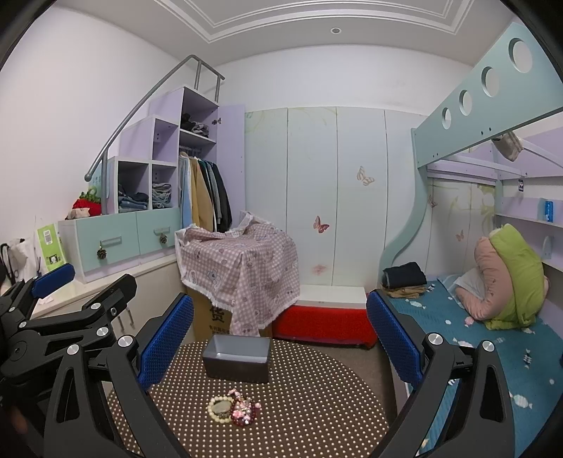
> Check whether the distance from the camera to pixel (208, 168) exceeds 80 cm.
yep
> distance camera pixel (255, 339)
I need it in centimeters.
47.3 cm
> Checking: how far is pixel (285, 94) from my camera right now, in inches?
63.0 in
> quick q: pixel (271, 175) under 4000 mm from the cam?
yep
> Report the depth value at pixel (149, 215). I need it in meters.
1.083 m
